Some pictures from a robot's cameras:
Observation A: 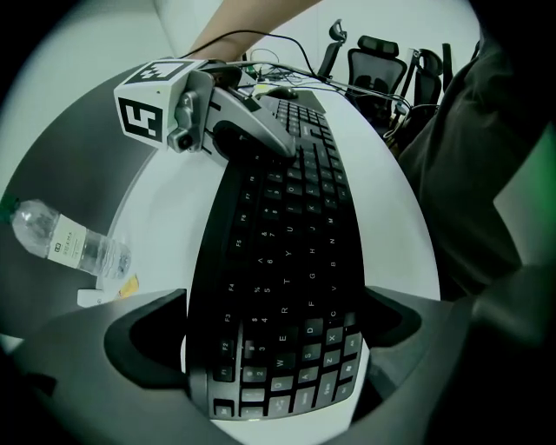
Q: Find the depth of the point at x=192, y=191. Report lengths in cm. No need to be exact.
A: Around 19 cm.
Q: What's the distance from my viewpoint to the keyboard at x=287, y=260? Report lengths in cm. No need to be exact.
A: Depth: 10 cm.
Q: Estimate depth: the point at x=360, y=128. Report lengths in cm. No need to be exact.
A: About 23 cm.
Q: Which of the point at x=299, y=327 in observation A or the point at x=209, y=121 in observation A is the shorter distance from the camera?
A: The point at x=299, y=327 in observation A, it seems.
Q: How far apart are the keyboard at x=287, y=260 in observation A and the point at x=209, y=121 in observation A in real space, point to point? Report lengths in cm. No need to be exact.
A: My estimate is 16 cm.
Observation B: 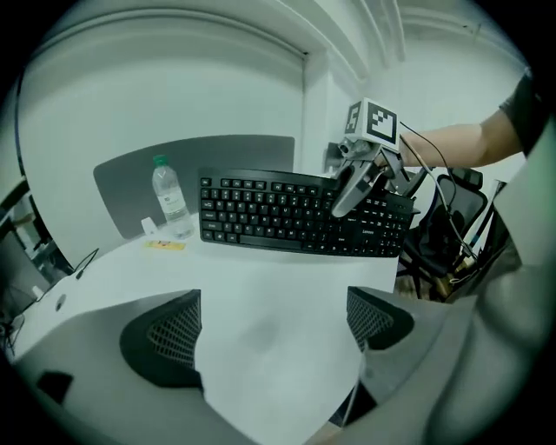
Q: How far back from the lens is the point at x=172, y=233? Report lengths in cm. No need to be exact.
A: It's roughly 33 cm from the lens.
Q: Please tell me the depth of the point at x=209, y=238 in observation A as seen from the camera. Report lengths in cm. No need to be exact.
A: Close to 10 cm.
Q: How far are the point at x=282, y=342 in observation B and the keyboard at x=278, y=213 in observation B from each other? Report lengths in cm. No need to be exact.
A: Approximately 19 cm.
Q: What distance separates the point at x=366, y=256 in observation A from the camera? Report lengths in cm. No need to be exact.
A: Around 12 cm.
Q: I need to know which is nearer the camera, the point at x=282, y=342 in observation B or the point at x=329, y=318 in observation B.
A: That's the point at x=282, y=342 in observation B.
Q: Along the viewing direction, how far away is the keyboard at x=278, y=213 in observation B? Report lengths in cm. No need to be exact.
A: I'd say 21 cm.
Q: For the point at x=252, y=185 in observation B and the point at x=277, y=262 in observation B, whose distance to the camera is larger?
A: The farther one is the point at x=277, y=262 in observation B.
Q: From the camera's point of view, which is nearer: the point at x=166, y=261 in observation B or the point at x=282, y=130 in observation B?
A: The nearer one is the point at x=166, y=261 in observation B.
